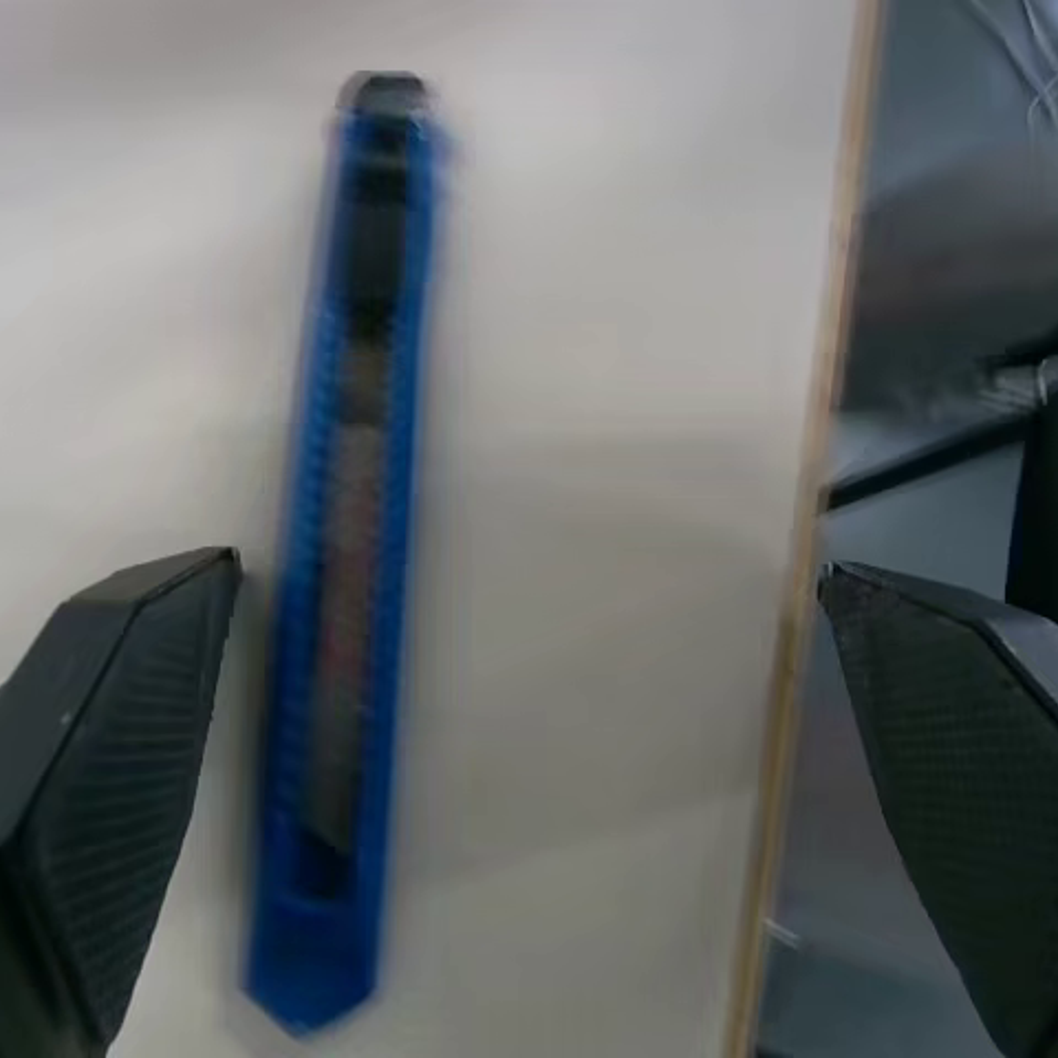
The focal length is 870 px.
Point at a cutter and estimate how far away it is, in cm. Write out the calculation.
Pixel: (349, 552)
Edge pixels: (280, 547), (412, 559)
Size in the image = sqrt((412 - 280)**2 + (559 - 547)**2) = 133 px
Real size ~ 1.6 cm
Depth = focal length * real size / size in the image = 870 * 1.6 / 133 = 10.5 cm
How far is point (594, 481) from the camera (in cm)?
11.2
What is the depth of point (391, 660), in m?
0.101
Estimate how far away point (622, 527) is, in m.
0.110
